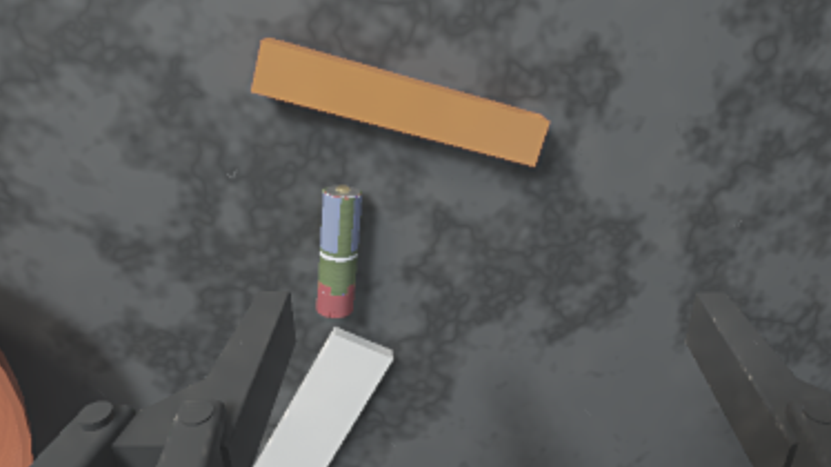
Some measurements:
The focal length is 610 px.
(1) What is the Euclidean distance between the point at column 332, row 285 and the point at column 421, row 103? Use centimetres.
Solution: 7.8
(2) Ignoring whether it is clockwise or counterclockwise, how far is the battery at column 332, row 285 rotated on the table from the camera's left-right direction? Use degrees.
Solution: 84
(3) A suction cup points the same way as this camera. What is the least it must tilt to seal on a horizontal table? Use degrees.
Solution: 23
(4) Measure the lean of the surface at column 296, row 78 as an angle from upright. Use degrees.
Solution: 90
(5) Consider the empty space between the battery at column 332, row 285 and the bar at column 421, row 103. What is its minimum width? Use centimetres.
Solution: 2.7
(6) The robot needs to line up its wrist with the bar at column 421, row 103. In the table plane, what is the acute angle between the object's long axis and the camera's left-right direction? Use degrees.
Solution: 15
